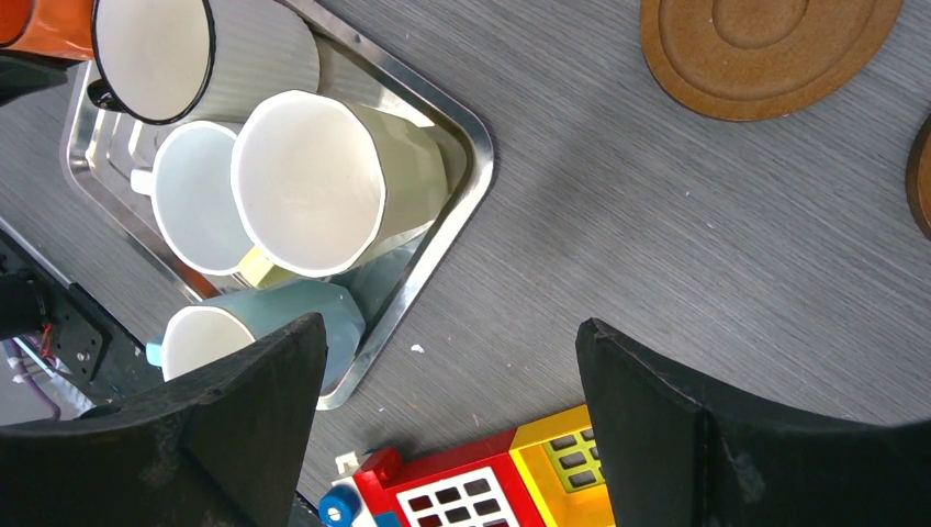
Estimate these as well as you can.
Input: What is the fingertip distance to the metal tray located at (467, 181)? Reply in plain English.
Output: Around 168 millimeters to the metal tray located at (467, 181).
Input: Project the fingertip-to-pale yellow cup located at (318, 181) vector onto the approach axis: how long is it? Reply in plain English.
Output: 114 millimeters or so.
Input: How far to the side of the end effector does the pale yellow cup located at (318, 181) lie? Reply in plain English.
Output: Maybe 71 millimeters to the left.
